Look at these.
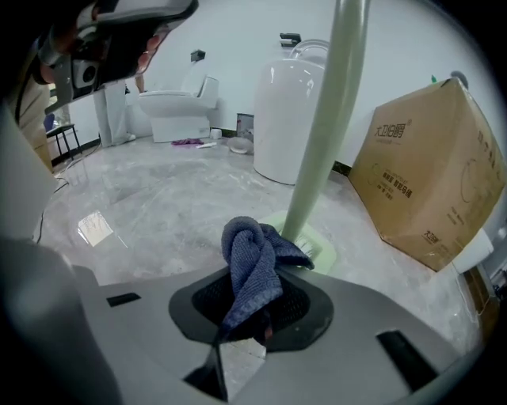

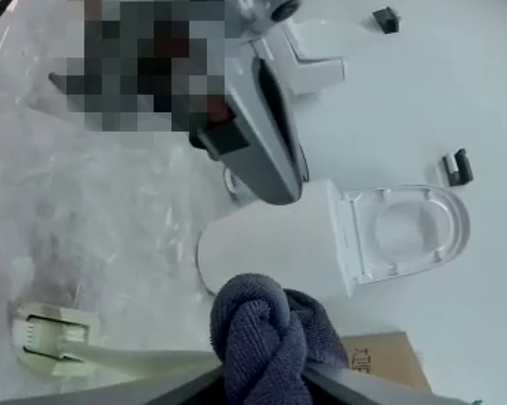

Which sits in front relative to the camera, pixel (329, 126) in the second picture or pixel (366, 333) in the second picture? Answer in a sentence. Looking at pixel (329, 126) in the second picture and pixel (366, 333) in the second picture, what sits nearer the lens is pixel (366, 333) in the second picture.
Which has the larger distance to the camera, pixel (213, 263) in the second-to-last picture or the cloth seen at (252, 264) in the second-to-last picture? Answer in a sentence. Out of pixel (213, 263) in the second-to-last picture and the cloth seen at (252, 264) in the second-to-last picture, the one further from the camera is pixel (213, 263) in the second-to-last picture.
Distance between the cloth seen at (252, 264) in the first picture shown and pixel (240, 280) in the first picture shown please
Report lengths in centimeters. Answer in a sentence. A string stretched from the cloth seen at (252, 264) in the first picture shown to pixel (240, 280) in the first picture shown would measure 1.5cm.
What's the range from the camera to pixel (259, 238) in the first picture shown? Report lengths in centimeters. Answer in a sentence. Pixel (259, 238) in the first picture shown has a depth from the camera of 9.6cm.
